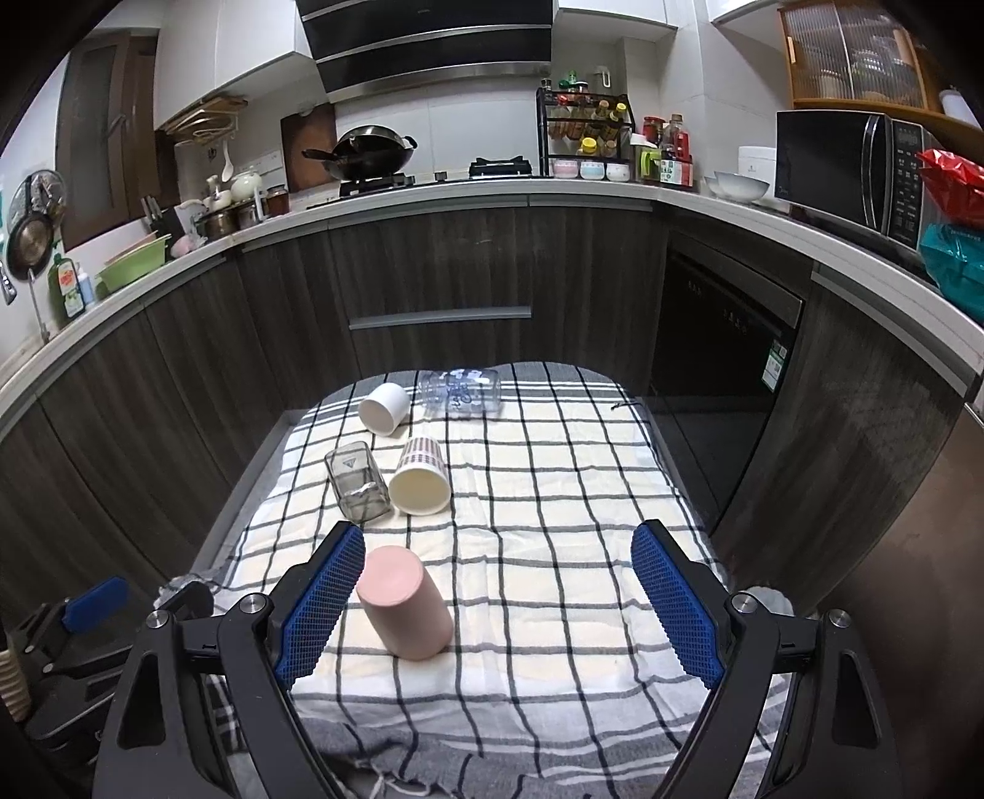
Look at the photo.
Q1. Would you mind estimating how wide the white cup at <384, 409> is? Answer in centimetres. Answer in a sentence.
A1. From the image, the width of the white cup at <384, 409> is estimated at 6.3 centimetres.

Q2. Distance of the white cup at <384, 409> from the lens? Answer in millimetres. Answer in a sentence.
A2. Relative to the camera, the white cup at <384, 409> sits at a depth of 550 millimetres.

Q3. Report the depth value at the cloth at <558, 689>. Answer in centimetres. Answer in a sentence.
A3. The estimated depth of the cloth at <558, 689> from the camera is 27.6 centimetres.

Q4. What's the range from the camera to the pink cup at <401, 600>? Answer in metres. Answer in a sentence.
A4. The distance between the lens and the pink cup at <401, 600> is 0.252 metres.

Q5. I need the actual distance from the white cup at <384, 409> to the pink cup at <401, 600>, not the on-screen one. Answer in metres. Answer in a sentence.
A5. As the crow flies, the white cup at <384, 409> to the pink cup at <401, 600> is 0.349 metres.

